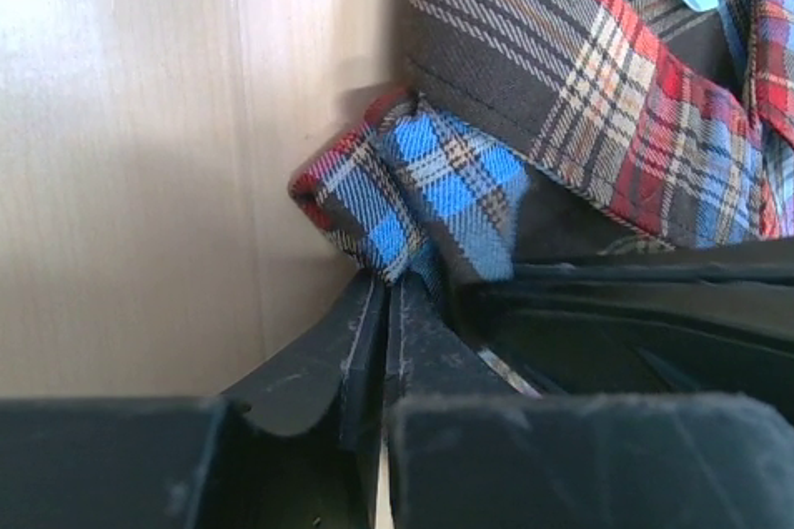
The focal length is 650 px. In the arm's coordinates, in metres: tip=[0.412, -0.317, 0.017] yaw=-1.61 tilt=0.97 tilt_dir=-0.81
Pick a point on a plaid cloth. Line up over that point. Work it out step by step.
Plaid cloth: at (726, 125)
Spot straight below the gripper: (388, 281)
Offset right in the picture ≈ 0.078 m
Offset up in the picture ≈ 0.032 m
Picture right, in the arm's axes = (cos(yaw), sin(yaw)) = (cos(-1.61), sin(-1.61)) = (-0.039, -0.999)
Picture up, in the arm's axes = (-sin(yaw), cos(yaw)) = (0.999, -0.039)
Move = offset right · picture right + offset up · picture up = 0.078 · (-0.039, -0.999) + 0.032 · (0.999, -0.039) = (0.029, -0.079) m
Goal = tip + move = (0.412, -0.317) + (0.029, -0.079) = (0.441, -0.396) m
Distance to move = √(0.029² + (-0.079)²) = 0.084 m
Lined up to begin with (within 0.02 m)? 0.084 ≥ 0.02, so no
